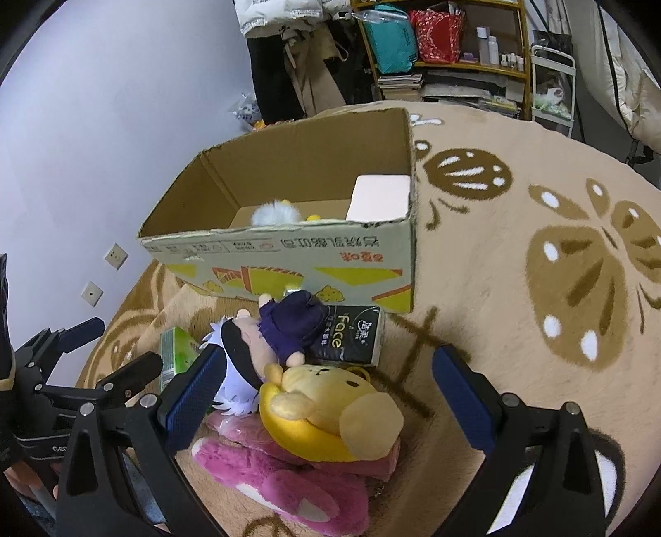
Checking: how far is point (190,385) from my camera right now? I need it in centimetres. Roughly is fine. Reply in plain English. It's about 7 cm away.
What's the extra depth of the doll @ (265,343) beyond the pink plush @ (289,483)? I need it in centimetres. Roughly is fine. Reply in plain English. The doll @ (265,343) is farther by 7 cm.
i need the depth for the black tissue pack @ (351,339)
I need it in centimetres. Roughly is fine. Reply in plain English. The black tissue pack @ (351,339) sits about 18 cm away.
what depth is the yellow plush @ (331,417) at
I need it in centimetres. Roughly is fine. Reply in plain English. I'd say 10 cm.
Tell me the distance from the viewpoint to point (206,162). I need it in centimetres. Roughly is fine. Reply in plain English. Roughly 27 cm from the viewpoint.
